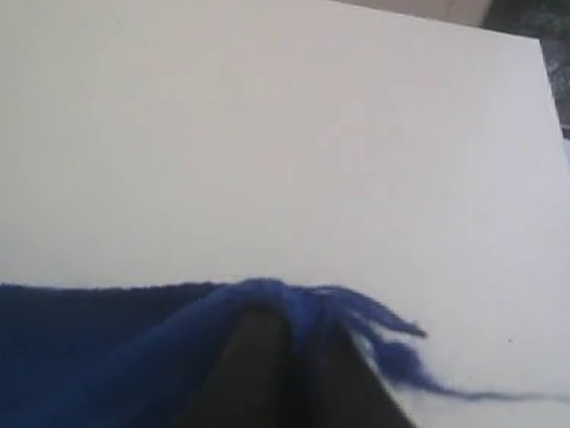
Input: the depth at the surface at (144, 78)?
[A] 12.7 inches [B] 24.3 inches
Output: B
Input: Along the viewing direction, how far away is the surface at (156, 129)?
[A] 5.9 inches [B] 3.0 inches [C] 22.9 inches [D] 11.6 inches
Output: C
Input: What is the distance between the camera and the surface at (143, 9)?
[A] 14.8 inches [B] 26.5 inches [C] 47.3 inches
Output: B
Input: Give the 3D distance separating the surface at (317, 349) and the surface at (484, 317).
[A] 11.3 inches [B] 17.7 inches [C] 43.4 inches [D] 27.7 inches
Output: B
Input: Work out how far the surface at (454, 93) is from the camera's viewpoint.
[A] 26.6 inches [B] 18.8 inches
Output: A
